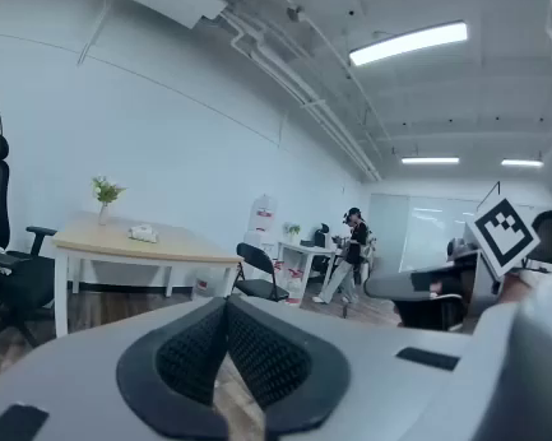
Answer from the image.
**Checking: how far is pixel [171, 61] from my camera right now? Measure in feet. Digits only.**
4.7

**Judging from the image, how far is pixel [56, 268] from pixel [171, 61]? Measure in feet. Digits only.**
7.0

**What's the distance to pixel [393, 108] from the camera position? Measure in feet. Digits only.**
11.3

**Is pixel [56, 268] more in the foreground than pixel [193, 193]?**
Yes.

